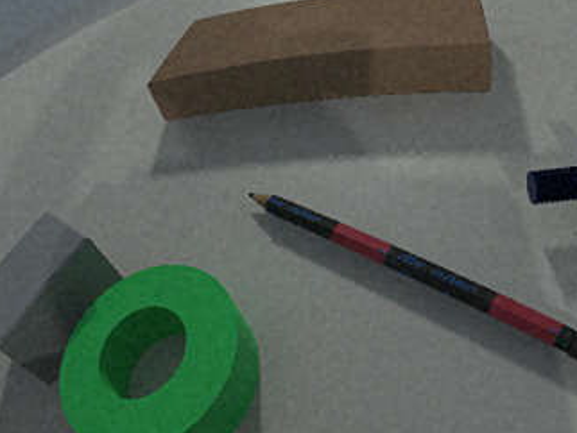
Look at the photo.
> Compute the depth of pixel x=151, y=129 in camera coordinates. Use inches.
10.5 in
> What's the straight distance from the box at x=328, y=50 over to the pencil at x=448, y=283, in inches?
5.0 in
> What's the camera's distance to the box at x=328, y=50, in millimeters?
220 mm
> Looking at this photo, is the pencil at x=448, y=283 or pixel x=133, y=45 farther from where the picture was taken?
pixel x=133, y=45
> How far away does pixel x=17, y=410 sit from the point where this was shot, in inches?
6.5 in
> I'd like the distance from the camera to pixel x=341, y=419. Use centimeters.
13.0 cm
